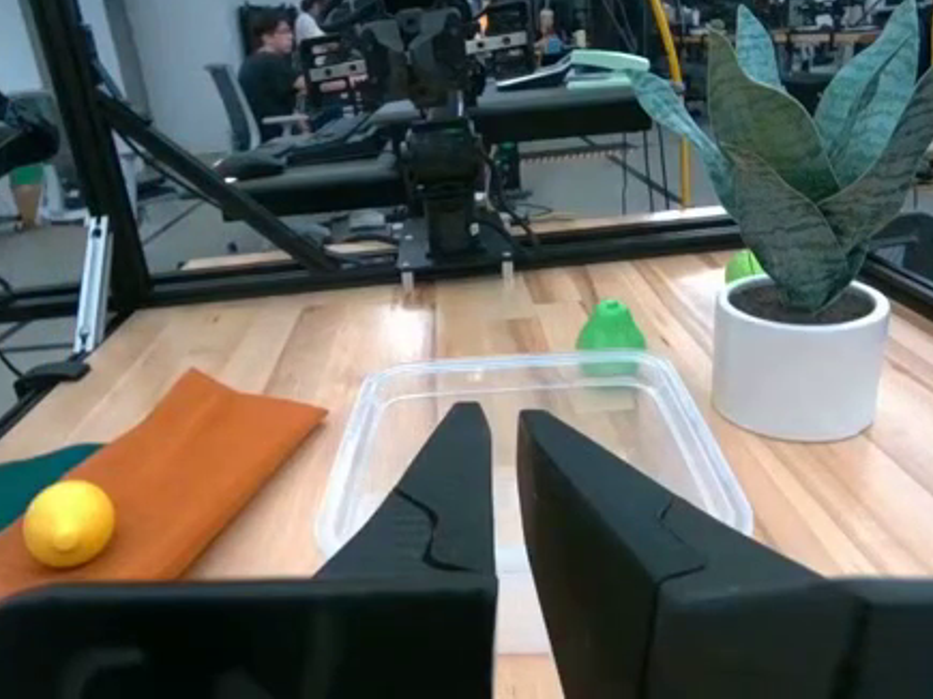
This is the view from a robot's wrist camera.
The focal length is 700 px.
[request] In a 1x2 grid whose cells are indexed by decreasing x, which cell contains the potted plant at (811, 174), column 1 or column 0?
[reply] Column 0.
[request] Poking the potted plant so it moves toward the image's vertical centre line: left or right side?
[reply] Right.
